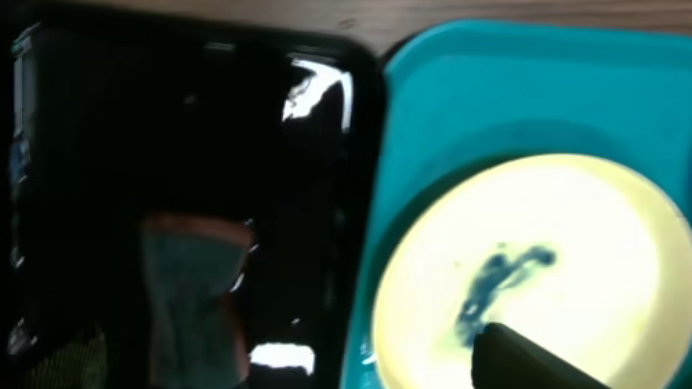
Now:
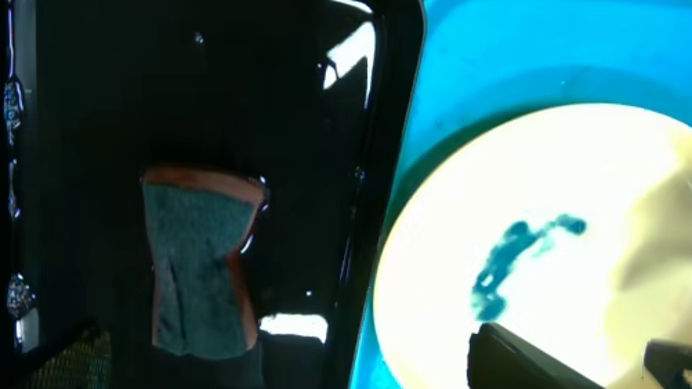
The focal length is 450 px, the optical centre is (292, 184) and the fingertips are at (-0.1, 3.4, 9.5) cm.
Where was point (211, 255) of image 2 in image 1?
[206, 295]
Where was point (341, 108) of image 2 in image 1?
[318, 158]
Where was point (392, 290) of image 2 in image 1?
[390, 321]
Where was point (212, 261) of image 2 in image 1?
[207, 300]
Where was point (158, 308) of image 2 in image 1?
[156, 346]
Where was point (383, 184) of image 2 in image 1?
[359, 222]
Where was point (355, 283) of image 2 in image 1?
[338, 313]
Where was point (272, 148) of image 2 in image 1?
[259, 193]
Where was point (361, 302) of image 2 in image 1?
[344, 331]
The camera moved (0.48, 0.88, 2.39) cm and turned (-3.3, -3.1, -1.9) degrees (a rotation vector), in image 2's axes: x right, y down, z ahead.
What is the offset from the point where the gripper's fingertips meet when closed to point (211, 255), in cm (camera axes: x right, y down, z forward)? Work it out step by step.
Same point in image 1: (206, 295)
Lens distortion: small
Without the rotation = (206, 295) rotated by (3.3, 3.1, 1.9) degrees = (229, 265)
Shift in x = 229 - 211 = 18 px
Pixels from centre = 229 - 292 = -63 px
Depth = (focal length * move right - pixels from centre * move ahead) / shift = (450 * 0.48 - (-63) * 2.39) / 18 = (216 - (-150.57)) / 18 = 366.57 / 18 = 20.4 cm
Right of the camera = (x - centre x) * depth / focal length = (211 - 292) * 20.4 / 450 = -3.7 cm
Down from the camera = (y - centre y) * depth / focal length = (255 - 184) * 20.4 / 450 = 3.2 cm
From the fingertips = (right, down, depth) - fingertips = (-3.7, 3.2, 20.4) - (-0.1, 3.4, 9.5) = (-3.6, -0.2, 10.9) cm
Would closing now pinch that exact spot? no
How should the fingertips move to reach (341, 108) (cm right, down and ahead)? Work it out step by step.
Same point in image 1: (318, 158)
Lens distortion: small
Without the rotation = (318, 158) rotated by (3.3, 3.1, 1.9) degrees = (344, 133)
Shift in y = 133 - 108 = 25 px
Pixels from centre = 133 - 184 = -51 px
Depth = (focal length * move down - pixels from centre * move ahead) / shift = (450 * 0.88 - (-51) * 2.39) / 25 = (396 - (-121.89)) / 25 = 517.89 / 25 = 20.7 cm
Right of the camera = (x - centre x) * depth / focal length = (341 - 292) * 20.7 / 450 = 2.3 cm
Down from the camera = (y - centre y) * depth / focal length = (108 - 184) * 20.7 / 450 = -3.5 cm
From the fingertips = (right, down, depth) - fingertips = (2.3, -3.5, 20.7) - (-0.1, 3.4, 9.5) = (2.4, -6.9, 11.2) cm
Would closing now pinch that exact spot? no
